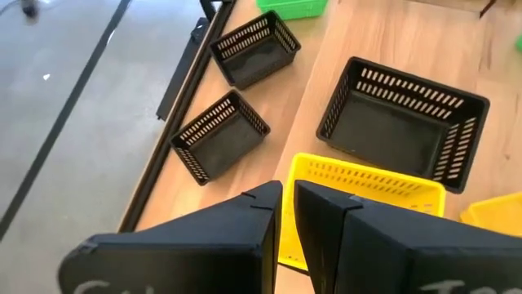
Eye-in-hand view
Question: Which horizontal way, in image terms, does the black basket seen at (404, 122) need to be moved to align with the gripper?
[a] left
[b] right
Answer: a

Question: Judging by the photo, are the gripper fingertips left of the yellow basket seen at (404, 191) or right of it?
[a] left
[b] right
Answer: a

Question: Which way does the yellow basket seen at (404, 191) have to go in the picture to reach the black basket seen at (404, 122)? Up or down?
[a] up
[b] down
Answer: a

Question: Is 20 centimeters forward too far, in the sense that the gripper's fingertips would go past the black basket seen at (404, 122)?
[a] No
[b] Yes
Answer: a

